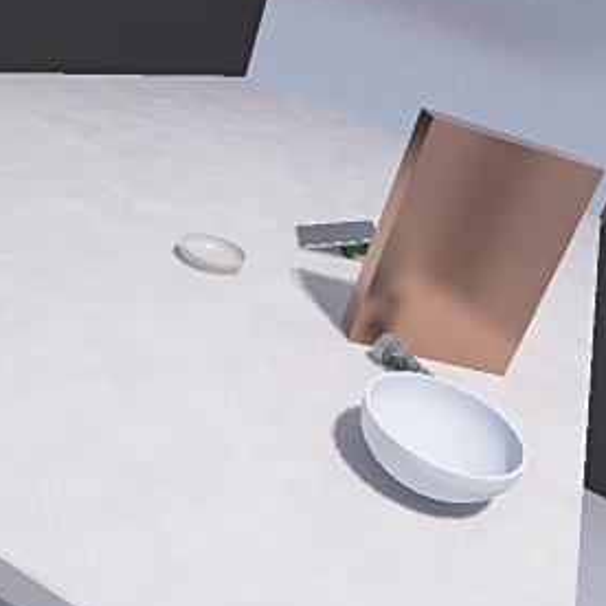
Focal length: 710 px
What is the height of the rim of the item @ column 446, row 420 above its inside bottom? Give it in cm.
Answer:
About 4.3 cm.
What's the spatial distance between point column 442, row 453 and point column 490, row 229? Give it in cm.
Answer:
About 23.2 cm.
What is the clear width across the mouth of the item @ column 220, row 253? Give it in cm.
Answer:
About 7.3 cm.
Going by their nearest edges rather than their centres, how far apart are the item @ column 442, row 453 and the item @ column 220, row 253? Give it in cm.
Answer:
About 25.5 cm.
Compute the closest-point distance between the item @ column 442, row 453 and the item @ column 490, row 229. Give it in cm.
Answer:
About 12.4 cm.
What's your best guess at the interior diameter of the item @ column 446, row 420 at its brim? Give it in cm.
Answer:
About 12.6 cm.
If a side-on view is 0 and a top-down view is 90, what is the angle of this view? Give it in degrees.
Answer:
About 24 deg.
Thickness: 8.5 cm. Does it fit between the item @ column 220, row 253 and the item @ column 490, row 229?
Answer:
Yep.
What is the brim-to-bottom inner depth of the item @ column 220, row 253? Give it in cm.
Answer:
About 1.3 cm.
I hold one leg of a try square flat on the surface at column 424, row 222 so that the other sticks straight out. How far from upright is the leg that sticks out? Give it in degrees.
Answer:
About 90 deg.
